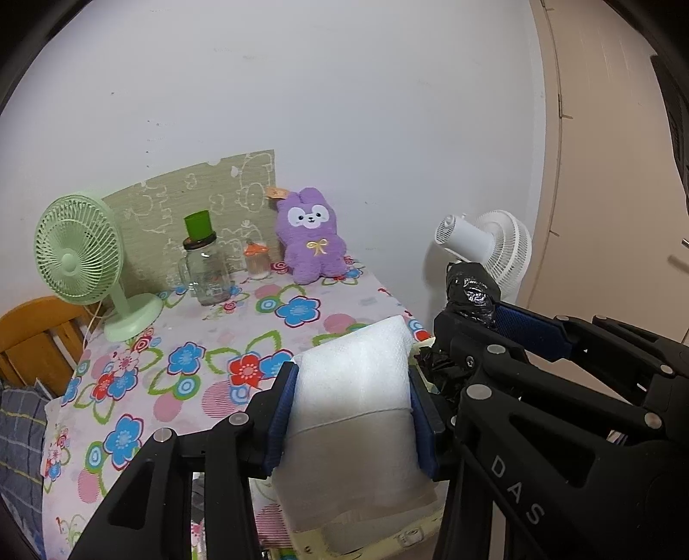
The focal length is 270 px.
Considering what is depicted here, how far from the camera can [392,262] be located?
79.7 centimetres

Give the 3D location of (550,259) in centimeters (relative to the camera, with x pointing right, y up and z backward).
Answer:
(86.8, 17.7, -87.7)

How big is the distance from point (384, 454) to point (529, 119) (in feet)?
3.967

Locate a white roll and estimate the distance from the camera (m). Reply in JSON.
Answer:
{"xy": [353, 388], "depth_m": 0.092}

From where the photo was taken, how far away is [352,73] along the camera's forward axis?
0.465 metres

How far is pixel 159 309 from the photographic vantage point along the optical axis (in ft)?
1.589

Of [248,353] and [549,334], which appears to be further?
[248,353]

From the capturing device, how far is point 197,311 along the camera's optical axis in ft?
1.579

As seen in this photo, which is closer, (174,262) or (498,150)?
(174,262)

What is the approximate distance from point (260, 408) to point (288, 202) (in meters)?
0.546

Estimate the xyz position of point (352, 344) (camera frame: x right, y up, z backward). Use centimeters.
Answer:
(0.2, -1.8, -10.8)

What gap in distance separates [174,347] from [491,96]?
1.121 meters

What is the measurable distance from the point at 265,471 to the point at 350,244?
2.247 feet

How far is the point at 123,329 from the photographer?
1.323ft

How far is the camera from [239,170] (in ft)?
1.670

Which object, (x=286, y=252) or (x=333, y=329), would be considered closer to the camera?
(x=333, y=329)

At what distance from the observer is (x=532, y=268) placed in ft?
3.235

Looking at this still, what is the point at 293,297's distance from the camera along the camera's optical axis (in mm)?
509
